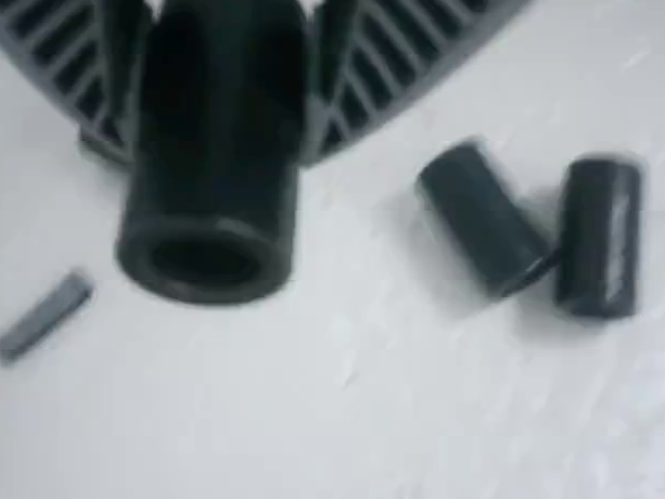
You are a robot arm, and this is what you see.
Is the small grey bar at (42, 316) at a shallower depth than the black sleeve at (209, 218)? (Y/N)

N.

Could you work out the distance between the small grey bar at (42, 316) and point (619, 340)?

Roughly 27.7cm.

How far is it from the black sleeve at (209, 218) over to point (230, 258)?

Roughly 1.3cm.

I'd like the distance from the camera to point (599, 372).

Roughly 25.2cm.

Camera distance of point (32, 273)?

Roughly 22.3cm.

